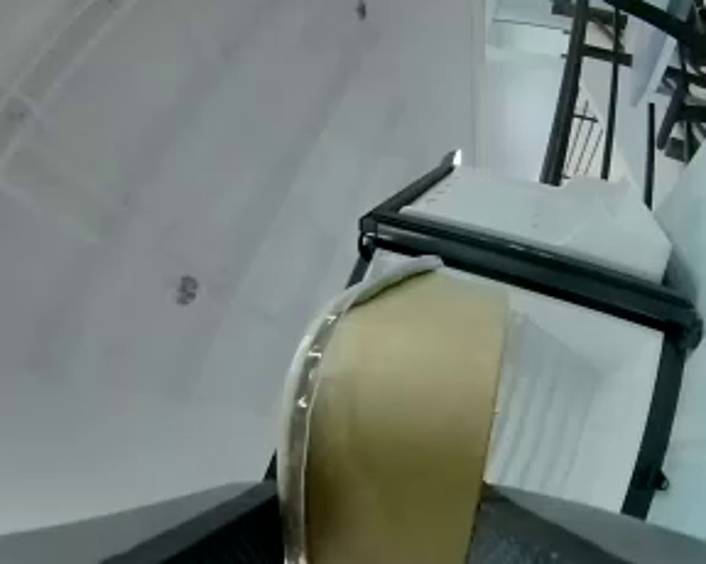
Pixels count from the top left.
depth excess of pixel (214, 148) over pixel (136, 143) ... 0.58 m
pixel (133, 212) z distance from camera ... 2.21 m
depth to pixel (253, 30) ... 2.64 m
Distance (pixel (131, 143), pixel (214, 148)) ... 0.71 m
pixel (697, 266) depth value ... 0.39 m
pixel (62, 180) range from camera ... 1.73 m
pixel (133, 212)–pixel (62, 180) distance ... 0.52 m
